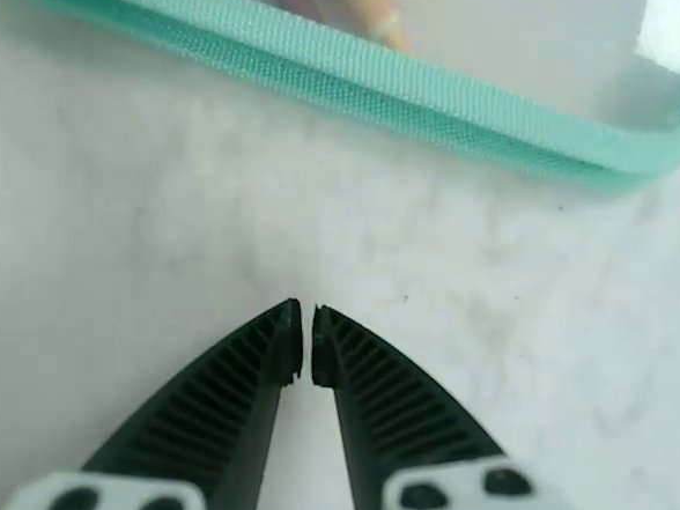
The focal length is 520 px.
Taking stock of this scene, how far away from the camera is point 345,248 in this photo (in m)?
0.172

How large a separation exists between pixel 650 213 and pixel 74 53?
0.201 meters

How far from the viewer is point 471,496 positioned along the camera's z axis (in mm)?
74

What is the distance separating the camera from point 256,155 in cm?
17.1

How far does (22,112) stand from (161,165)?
4.7 cm

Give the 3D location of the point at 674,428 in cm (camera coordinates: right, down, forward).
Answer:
(11.5, 5.9, 17.7)

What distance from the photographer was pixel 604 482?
0.564ft

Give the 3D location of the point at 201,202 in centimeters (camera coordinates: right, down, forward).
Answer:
(-4.5, -1.7, 16.9)

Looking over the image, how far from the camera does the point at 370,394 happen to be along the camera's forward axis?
10.3 cm

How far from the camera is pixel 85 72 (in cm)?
17.0

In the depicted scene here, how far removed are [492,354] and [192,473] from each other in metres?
0.118

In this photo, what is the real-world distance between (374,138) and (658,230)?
10.5cm

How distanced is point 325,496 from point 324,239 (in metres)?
0.081

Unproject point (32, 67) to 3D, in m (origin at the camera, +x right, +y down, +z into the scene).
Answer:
(-0.098, -0.060, 0.169)

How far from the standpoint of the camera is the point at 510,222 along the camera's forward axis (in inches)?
6.99

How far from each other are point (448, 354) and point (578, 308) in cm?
4.8

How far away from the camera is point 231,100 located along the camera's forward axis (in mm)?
172

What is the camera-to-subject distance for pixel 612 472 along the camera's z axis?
0.174 metres
